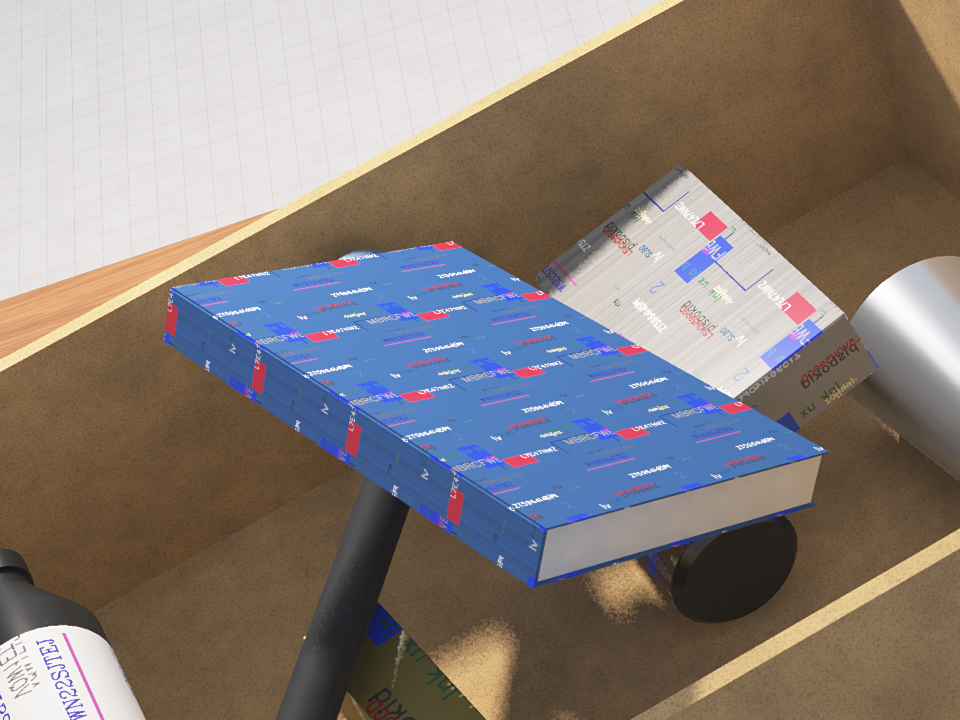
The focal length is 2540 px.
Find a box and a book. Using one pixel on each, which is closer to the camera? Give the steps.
Box: pixel (712, 301), depth ~ 118.2 cm
Book: pixel (494, 408), depth ~ 105.7 cm
Depths: 105.7 < 118.2
Answer: book
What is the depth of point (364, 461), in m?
1.037
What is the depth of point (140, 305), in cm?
123.9
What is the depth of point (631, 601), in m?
1.227
